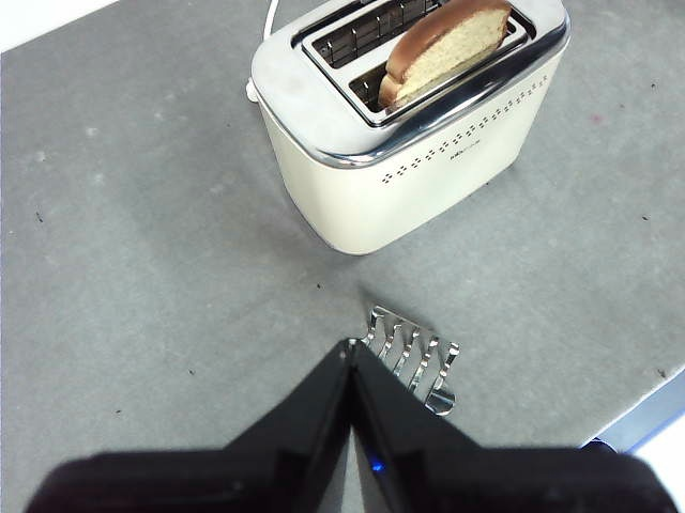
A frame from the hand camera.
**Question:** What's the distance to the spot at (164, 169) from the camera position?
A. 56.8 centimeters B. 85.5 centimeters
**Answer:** A

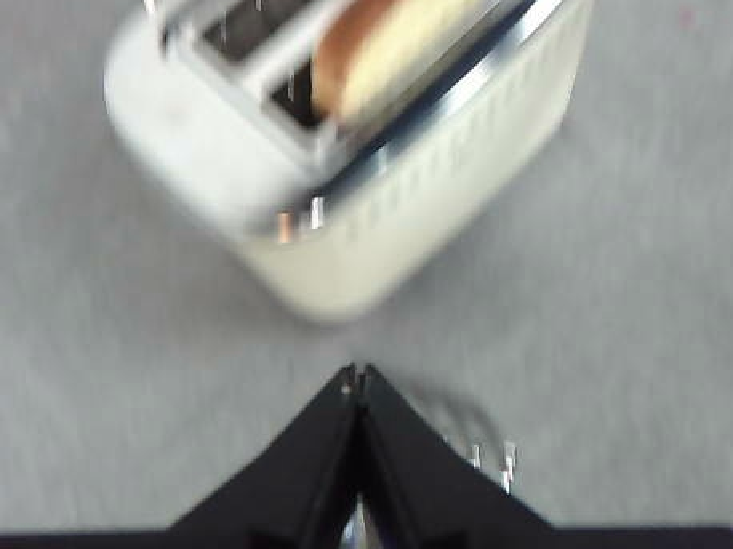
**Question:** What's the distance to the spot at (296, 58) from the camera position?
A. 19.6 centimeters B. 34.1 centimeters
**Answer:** B

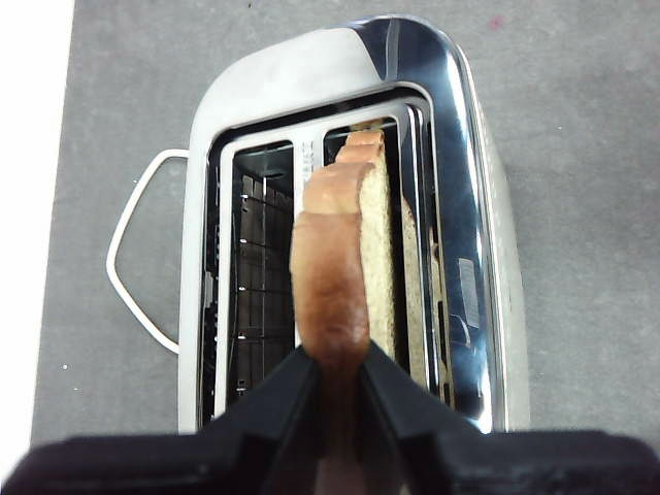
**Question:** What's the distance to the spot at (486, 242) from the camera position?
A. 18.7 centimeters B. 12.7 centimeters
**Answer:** A

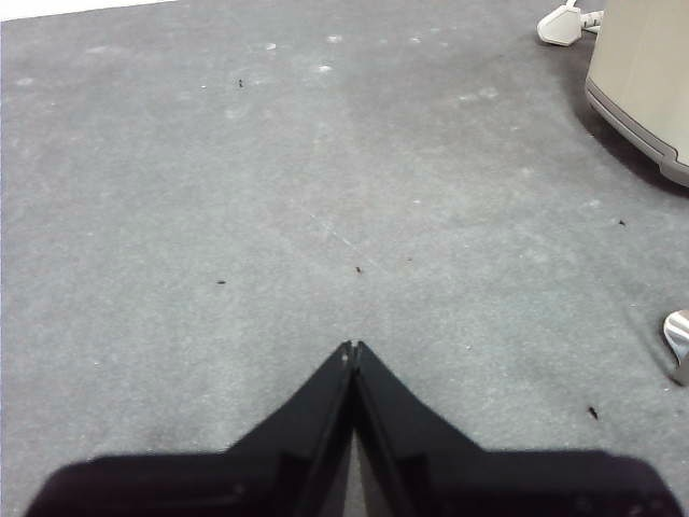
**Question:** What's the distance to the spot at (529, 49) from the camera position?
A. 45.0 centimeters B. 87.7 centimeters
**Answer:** A

